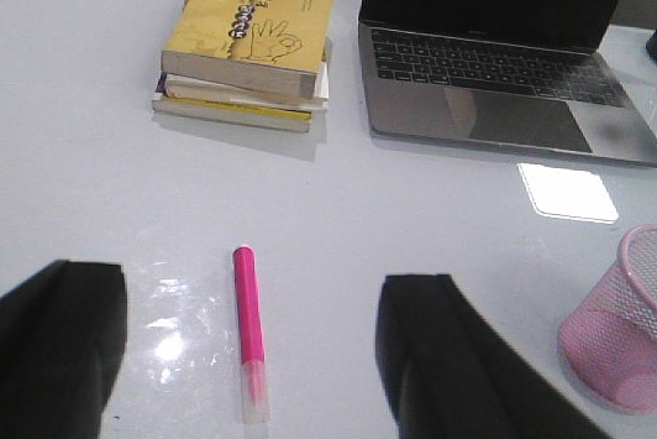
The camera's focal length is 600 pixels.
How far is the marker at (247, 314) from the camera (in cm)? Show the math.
Real span ≈ 12.6 cm
Edges: (242, 246), (256, 422)
Span in the image = √((256 − 242)² + (422 − 246)²) = 177 px
Depth = focal length × real span / span in the image = 600 × 12.6 / 177 = 42.7 cm
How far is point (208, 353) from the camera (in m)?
0.41
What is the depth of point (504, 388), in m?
0.08
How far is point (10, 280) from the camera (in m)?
0.43
